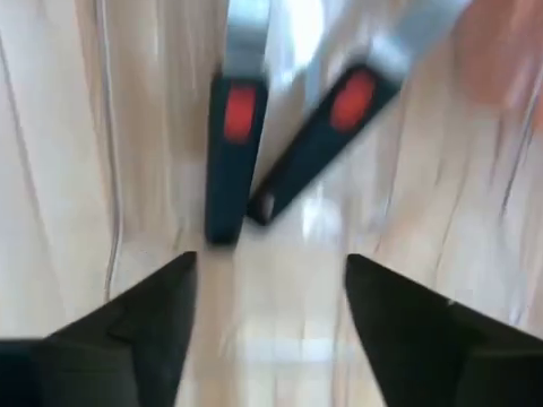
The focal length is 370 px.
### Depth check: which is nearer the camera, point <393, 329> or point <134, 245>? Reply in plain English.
That would be point <393, 329>.

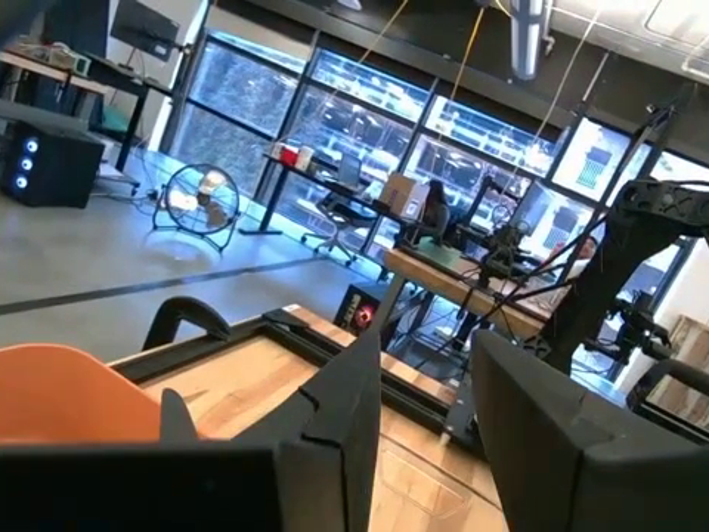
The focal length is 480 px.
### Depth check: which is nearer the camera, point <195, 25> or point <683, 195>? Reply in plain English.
That would be point <683, 195>.

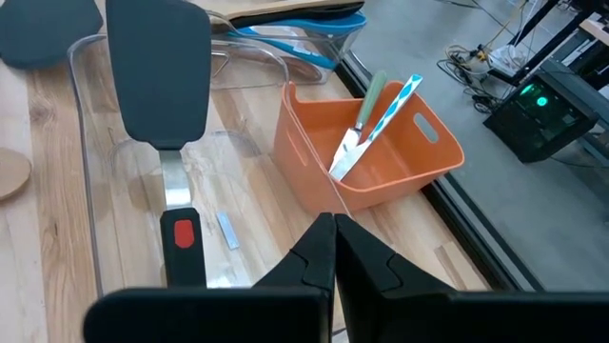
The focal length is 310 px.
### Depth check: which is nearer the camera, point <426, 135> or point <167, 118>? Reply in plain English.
That would be point <167, 118>.

